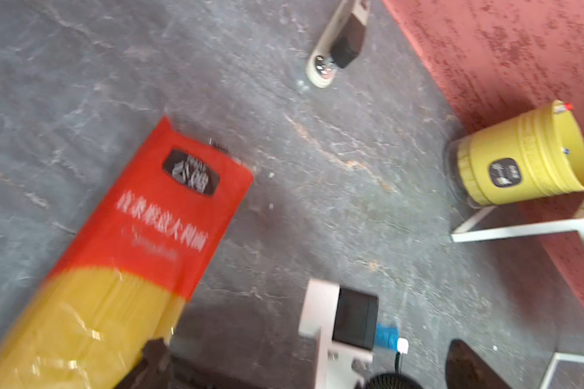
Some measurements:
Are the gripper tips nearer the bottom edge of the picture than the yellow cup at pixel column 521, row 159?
Yes.
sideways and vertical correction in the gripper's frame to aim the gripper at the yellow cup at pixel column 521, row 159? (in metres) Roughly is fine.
Right by 0.28 metres, then down by 0.09 metres.
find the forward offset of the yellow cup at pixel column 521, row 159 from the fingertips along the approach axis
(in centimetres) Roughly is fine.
33 centimetres.
